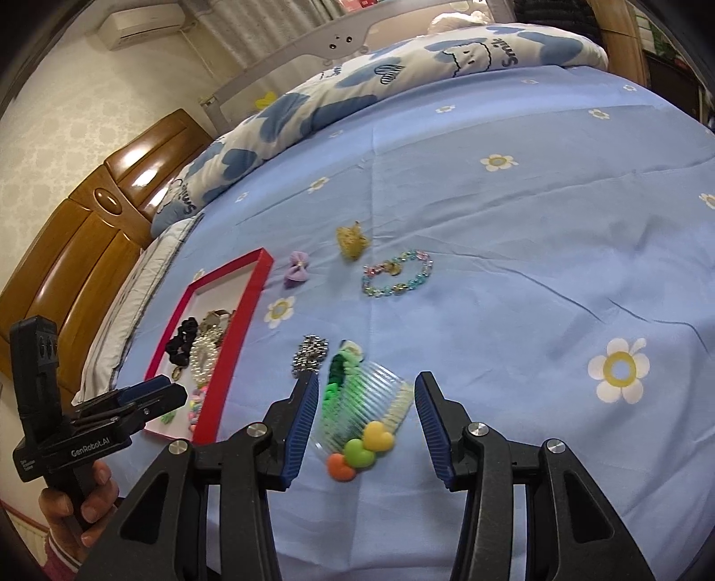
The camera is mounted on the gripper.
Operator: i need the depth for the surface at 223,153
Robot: Around 820 mm
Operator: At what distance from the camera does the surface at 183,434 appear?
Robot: Around 254 mm
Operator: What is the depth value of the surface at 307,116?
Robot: Around 726 mm
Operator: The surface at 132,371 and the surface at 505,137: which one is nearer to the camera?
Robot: The surface at 505,137
